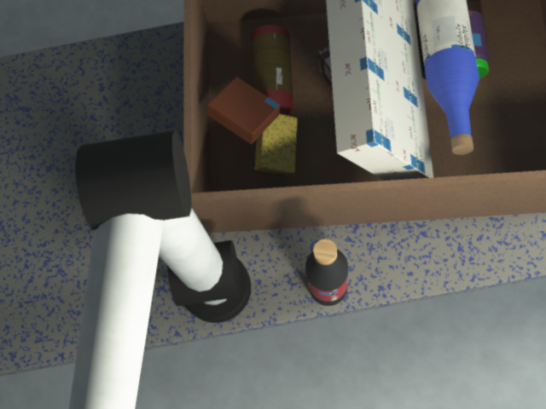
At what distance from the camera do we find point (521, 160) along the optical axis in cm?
120.7

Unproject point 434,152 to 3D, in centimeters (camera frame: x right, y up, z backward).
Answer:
(26.4, 8.4, -122.4)

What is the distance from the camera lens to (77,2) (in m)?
2.276

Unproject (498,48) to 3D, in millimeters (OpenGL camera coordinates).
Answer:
(383, 264, -1271)

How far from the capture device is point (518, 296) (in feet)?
6.200

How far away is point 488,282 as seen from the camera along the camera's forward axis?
115.4 cm

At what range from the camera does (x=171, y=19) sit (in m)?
2.229

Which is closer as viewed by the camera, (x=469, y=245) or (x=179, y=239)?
(x=179, y=239)

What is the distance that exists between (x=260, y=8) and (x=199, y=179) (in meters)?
0.356

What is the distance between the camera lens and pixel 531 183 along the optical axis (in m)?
1.044

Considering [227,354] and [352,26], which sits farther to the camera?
[227,354]

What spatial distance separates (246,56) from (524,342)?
1051 mm

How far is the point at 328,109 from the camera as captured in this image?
1264mm

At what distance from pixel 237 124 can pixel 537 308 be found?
1.113 meters

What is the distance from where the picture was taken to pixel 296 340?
1905mm

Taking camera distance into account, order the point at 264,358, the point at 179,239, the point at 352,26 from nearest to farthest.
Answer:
1. the point at 179,239
2. the point at 352,26
3. the point at 264,358

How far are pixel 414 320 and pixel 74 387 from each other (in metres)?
1.290

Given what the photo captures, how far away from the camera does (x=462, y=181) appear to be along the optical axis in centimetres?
103.1

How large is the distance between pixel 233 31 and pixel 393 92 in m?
0.397

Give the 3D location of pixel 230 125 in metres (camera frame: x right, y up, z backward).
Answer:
(-0.064, 0.119, -1.130)

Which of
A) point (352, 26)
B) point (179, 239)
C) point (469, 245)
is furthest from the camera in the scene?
point (469, 245)

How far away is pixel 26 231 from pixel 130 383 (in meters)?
0.597
